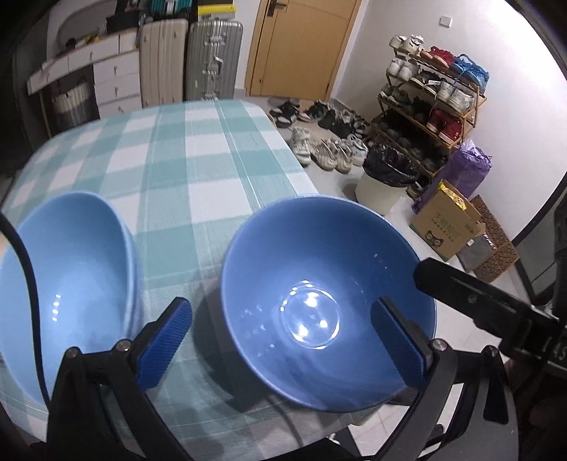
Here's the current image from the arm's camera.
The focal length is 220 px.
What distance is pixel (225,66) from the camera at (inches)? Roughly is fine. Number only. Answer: 43
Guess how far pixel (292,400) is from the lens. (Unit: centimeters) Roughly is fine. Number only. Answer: 9
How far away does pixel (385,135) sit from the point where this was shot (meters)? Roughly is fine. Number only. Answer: 1.34
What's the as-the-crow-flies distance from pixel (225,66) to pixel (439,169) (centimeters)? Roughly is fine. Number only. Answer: 152
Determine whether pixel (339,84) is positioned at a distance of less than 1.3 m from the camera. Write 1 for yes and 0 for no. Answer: 0
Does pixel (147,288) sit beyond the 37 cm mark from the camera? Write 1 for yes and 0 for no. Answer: 0
